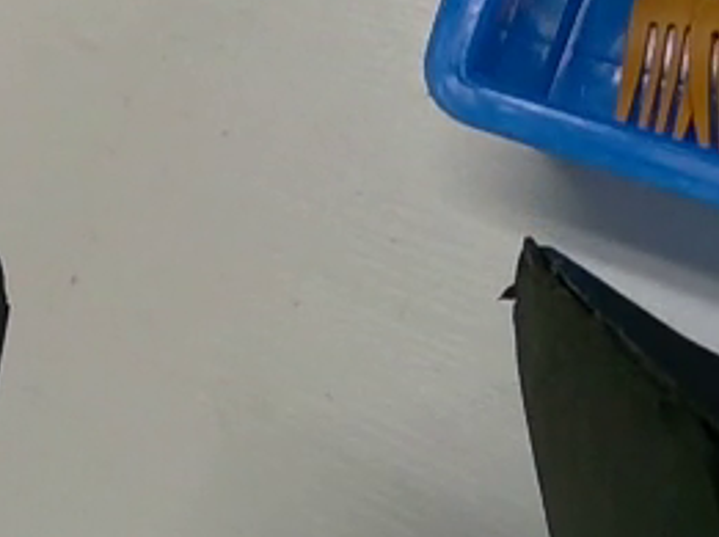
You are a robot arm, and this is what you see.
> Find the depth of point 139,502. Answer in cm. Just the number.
34.7
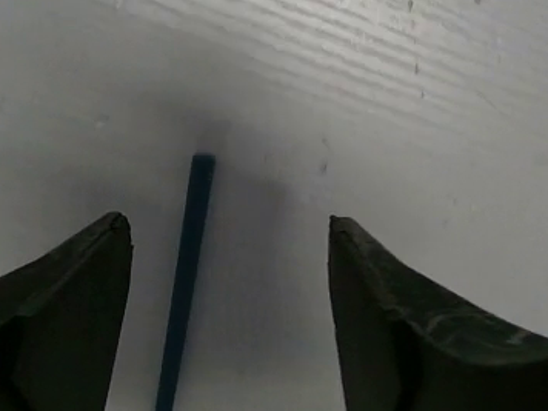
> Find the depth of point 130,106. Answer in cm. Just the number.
17.6
